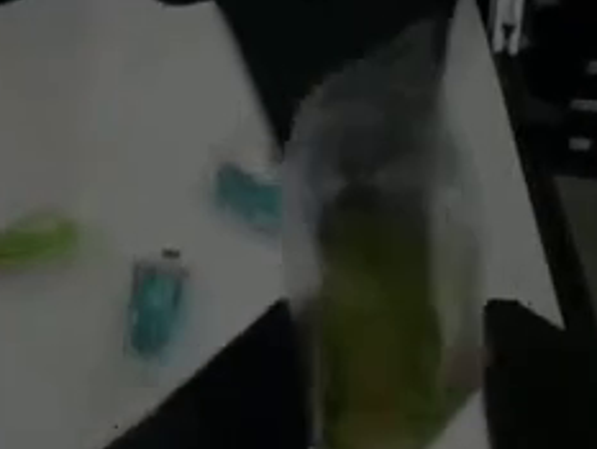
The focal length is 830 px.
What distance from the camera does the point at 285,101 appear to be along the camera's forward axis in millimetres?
100

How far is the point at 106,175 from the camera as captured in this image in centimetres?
44.3

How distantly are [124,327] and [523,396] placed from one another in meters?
0.313

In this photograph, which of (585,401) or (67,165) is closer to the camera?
(585,401)

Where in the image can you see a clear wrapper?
[383,309]

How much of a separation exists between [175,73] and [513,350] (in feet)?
1.443

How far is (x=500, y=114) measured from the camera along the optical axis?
52.7 centimetres

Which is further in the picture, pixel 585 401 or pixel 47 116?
pixel 47 116

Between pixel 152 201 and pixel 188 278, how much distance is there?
5.3cm

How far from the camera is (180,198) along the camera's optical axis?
1.443 feet

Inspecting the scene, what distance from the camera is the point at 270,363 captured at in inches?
3.39

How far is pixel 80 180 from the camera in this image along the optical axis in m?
0.437

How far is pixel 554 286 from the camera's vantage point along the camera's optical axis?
441 millimetres

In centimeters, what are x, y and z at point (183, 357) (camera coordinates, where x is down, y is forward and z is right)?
(6.0, 37.7, -5.1)

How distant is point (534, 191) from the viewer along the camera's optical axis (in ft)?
1.594

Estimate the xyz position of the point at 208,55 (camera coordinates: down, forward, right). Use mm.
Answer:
(-107, 524, -56)

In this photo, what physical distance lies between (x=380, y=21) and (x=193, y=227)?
1.101ft

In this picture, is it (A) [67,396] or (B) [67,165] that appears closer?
(A) [67,396]
